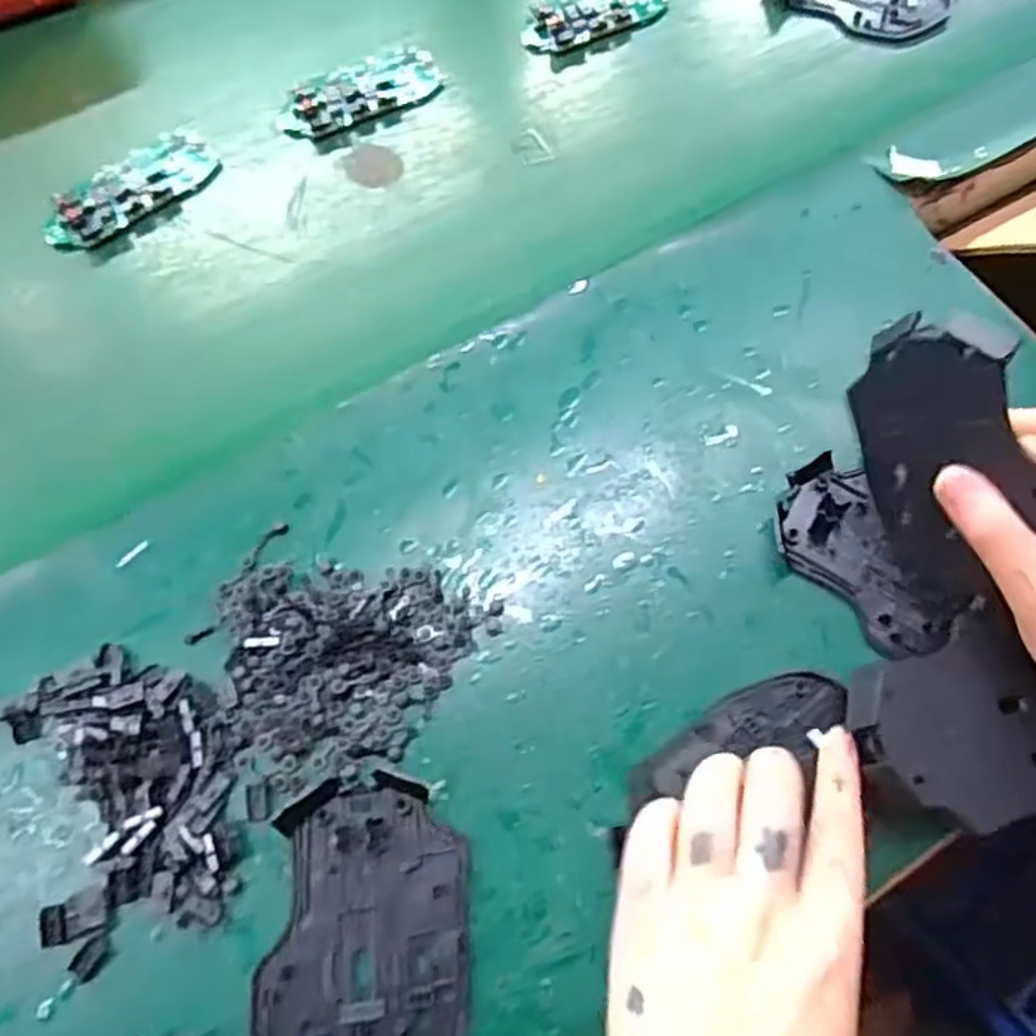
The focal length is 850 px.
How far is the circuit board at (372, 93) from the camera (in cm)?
51.2
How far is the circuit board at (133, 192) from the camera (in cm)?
47.5
